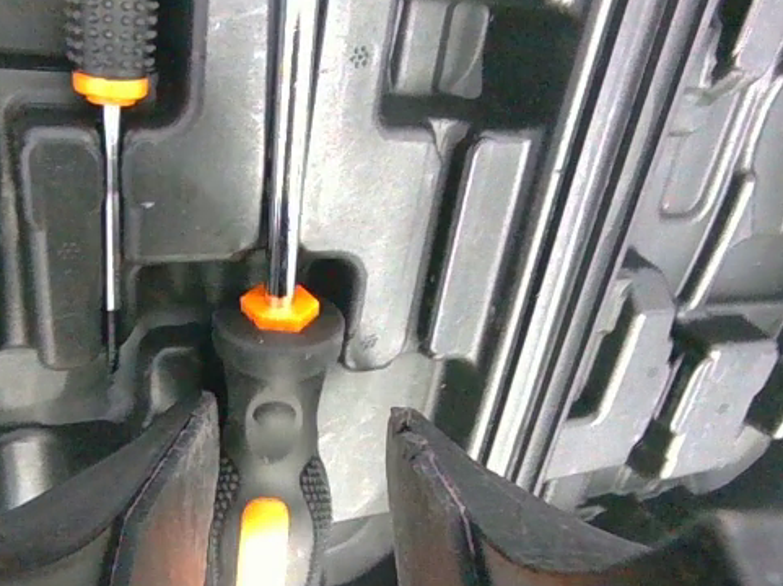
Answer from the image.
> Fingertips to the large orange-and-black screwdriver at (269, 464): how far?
roughly 1.3 centimeters
